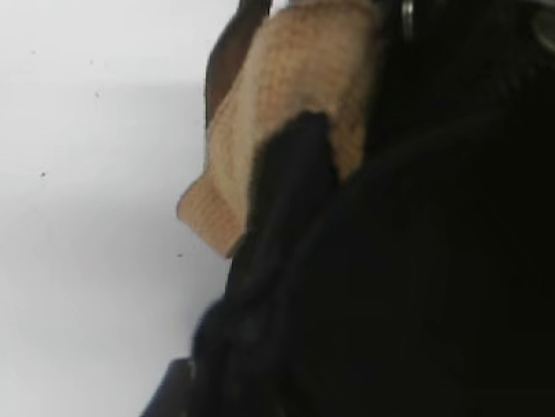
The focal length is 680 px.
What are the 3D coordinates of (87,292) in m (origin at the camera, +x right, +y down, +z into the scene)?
(-0.075, 0.033, 0.261)

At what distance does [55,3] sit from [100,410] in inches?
8.72

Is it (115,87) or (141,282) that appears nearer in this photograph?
(141,282)

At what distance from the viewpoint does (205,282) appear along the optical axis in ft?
0.846

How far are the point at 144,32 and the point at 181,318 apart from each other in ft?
0.510

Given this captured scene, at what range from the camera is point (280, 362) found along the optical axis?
0.082 m

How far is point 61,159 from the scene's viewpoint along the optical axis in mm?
298

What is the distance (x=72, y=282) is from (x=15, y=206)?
0.163 ft

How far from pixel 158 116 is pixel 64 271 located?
0.083 meters

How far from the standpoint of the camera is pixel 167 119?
0.995 feet

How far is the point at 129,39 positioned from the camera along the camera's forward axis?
1.093ft

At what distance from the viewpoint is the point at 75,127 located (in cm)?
30.7

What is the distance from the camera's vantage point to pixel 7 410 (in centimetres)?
23.8

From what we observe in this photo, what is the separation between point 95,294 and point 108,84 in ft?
0.361

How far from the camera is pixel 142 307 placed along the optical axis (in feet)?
0.837

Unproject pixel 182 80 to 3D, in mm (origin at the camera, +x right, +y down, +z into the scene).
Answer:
(-44, -59, 315)

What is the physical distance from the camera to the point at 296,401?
8.3 centimetres

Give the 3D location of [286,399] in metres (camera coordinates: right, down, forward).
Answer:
(0.001, 0.023, 0.082)

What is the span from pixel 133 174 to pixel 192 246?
0.153 feet
